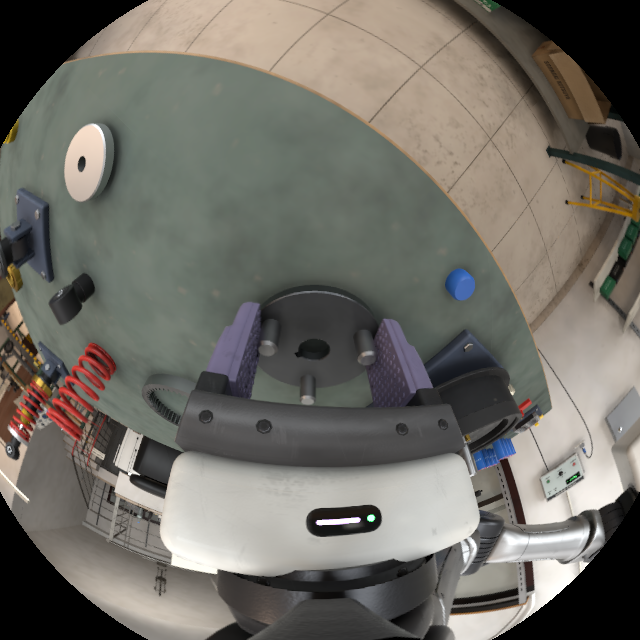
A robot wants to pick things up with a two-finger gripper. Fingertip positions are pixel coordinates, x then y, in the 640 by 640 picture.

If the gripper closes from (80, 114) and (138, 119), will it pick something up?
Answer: No

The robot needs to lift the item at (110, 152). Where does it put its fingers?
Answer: [[92, 214], [101, 108]]

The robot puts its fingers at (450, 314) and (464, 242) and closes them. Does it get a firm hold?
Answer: Yes

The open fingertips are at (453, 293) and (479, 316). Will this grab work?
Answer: No

